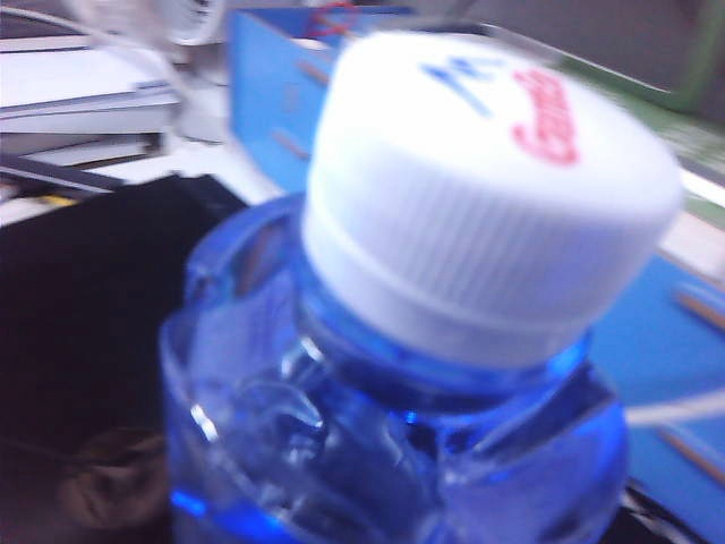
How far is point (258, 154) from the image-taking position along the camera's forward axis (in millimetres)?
385

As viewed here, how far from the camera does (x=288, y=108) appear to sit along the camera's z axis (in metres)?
0.345

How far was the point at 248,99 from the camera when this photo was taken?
0.376m

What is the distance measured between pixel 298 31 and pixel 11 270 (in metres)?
0.263

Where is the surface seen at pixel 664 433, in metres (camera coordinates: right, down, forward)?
(0.125, 0.069, 0.220)

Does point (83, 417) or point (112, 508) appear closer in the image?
point (112, 508)

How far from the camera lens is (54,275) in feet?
0.882

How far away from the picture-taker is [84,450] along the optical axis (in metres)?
0.201

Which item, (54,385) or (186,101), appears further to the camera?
(186,101)

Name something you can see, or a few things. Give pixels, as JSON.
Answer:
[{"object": "white cap", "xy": [476, 181]}]

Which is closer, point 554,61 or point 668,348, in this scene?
point 668,348

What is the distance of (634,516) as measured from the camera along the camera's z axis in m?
0.223

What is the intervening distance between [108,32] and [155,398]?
1.571 feet

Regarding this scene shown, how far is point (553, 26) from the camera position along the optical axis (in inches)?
14.53

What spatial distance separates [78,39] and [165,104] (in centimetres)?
14.2

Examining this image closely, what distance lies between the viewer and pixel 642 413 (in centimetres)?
22.4

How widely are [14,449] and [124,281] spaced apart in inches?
3.89

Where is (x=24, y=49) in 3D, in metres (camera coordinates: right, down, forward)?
(-0.330, -0.211, 0.491)
